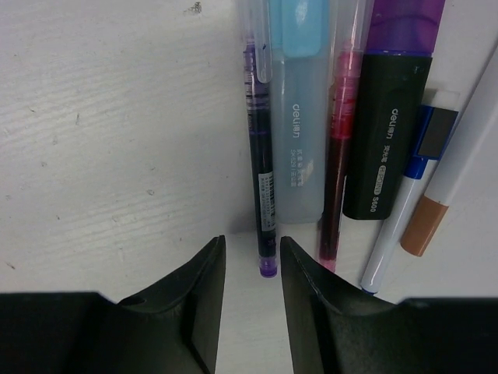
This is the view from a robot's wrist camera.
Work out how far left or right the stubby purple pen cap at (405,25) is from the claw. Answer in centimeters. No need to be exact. 6 right
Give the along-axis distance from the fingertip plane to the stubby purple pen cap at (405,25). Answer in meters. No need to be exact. 0.04
